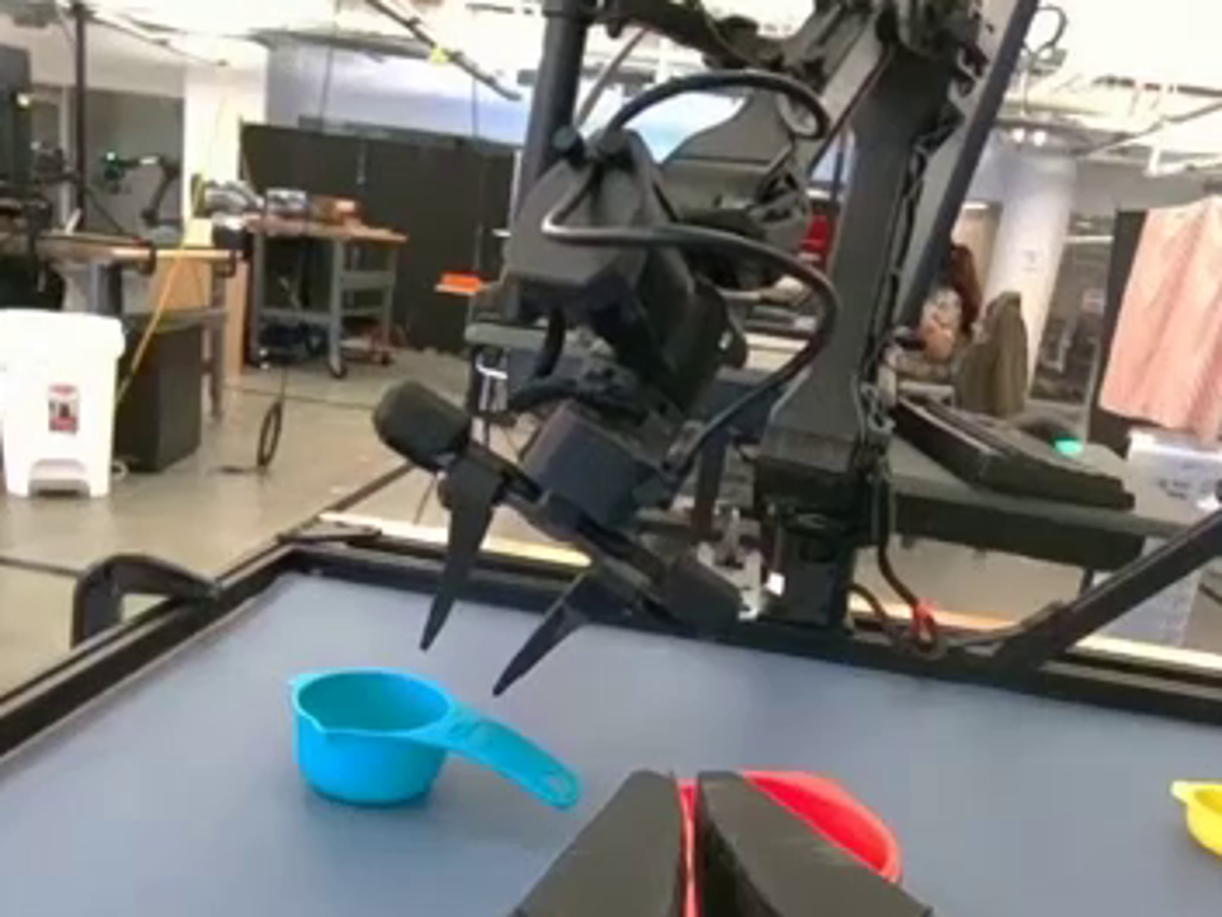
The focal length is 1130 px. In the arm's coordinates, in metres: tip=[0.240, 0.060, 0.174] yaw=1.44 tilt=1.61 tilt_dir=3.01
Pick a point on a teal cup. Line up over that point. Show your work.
Teal cup: at (394, 738)
Where the gripper would land: below the image
Gap right in the image ≈ -0.076 m
Gap up in the image ≈ 0.349 m
Image right, in the arm's axes = (cos(yaw), sin(yaw)) = (cos(1.44), sin(1.44)) = (0.130, 0.991)
Image up, in the arm's axes = (-sin(yaw), cos(yaw)) = (-0.991, 0.130)
Move = gap right × image right + gap up × image up = -0.076 × (0.130, 0.991) + 0.349 × (-0.991, 0.130) = (-0.356, -0.030) m
Goal = tip + move = (0.240, 0.060) + (-0.356, -0.030) = (-0.116, 0.030) m
Distance to move = √((-0.356)² + (-0.030)²) = 0.357 m
Lined up already (within 0.02 m)? 0.357 ≥ 0.02, so no
